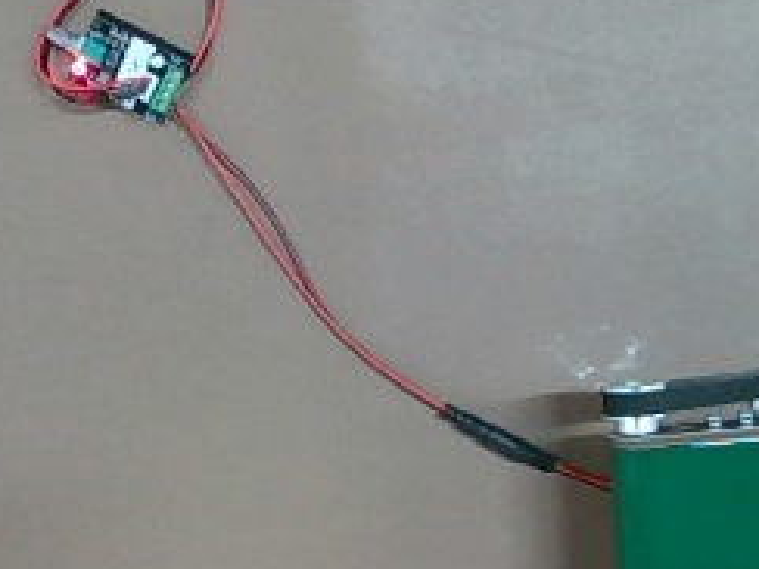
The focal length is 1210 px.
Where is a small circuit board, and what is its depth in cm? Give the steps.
Pixel: (147, 69)
Edges: (79, 43), (177, 92)
Span in pixels = √((177 - 79)² + (92 - 43)²) = 110 px
True span ≈ 4.9 cm
Depth = focal length · true span / span in pixels = 1210 · 4.9 / 110 = 53.9 cm
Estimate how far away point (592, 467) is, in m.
0.58
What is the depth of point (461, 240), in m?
0.57
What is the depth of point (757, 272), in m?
0.57
